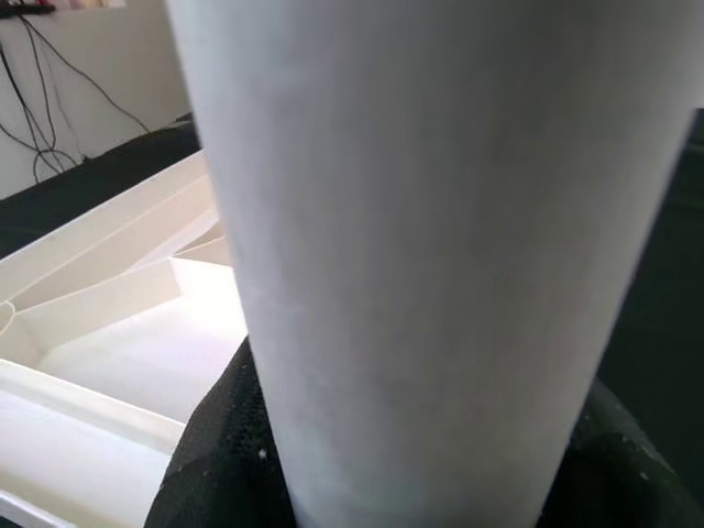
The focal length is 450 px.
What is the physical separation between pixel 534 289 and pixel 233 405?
45 mm

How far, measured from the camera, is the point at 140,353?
24.2 cm

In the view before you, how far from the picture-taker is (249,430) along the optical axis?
0.063m

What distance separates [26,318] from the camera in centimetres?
24.7

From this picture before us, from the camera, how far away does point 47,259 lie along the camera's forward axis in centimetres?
28.2

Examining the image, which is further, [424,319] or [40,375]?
[40,375]

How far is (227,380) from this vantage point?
2.77 inches

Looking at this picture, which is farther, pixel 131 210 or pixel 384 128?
pixel 131 210

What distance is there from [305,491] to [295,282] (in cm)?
3.1

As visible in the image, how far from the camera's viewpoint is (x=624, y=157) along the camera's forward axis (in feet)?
0.145

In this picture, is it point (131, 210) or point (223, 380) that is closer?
point (223, 380)

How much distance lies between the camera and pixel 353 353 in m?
0.054

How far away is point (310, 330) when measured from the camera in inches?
2.14

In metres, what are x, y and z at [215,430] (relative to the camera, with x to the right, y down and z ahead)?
(-0.019, 0.024, 0.063)

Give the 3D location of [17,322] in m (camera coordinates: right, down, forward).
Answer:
(-0.184, 0.035, 0.243)

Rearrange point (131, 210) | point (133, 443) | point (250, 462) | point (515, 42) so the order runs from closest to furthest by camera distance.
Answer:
1. point (515, 42)
2. point (250, 462)
3. point (133, 443)
4. point (131, 210)

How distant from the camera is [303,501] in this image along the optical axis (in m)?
0.062

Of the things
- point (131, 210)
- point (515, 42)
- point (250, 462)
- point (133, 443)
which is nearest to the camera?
point (515, 42)

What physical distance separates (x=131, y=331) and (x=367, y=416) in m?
0.243

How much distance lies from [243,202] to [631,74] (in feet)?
0.132

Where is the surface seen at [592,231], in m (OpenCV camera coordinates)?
(0.025, -0.003, 0.047)

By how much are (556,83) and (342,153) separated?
0.066ft
